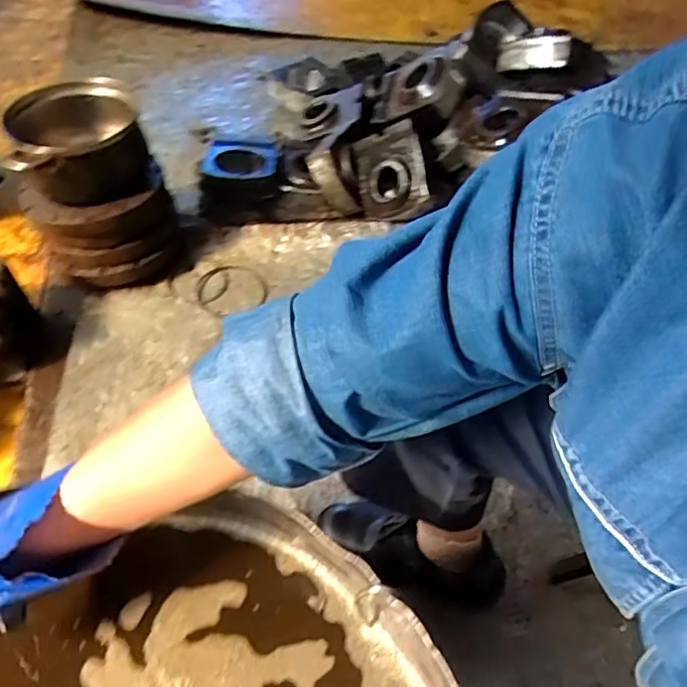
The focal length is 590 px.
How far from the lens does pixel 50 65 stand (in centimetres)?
164.4

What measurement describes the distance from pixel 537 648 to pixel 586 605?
10.5cm

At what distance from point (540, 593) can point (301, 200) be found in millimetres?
916

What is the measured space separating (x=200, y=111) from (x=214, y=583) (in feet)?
4.620

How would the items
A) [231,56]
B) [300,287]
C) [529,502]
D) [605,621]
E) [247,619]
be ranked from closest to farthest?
[247,619] < [605,621] < [529,502] < [300,287] < [231,56]

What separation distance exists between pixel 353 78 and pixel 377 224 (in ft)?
2.134

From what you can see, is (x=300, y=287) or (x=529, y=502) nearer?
(x=529, y=502)

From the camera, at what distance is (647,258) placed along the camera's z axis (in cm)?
22.1

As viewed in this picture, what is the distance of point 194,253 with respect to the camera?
1211 mm

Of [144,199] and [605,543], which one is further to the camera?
[144,199]

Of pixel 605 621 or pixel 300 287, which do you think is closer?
pixel 605 621

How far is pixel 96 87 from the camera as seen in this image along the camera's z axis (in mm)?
1099

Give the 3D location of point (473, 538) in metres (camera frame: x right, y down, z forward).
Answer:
(0.163, 0.245, 0.741)

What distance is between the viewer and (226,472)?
14.37 inches

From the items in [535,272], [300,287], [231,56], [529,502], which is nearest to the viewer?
[535,272]

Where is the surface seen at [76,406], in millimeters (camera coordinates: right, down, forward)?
(-444, 105, 980)

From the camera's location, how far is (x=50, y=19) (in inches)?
70.29

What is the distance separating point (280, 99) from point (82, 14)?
66.3 centimetres

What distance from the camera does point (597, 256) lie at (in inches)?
9.29

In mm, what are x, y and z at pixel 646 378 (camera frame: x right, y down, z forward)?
(132, 15, 256)

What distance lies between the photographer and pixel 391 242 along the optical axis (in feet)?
1.016

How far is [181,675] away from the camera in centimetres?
51.9

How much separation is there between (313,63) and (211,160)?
22.10 inches
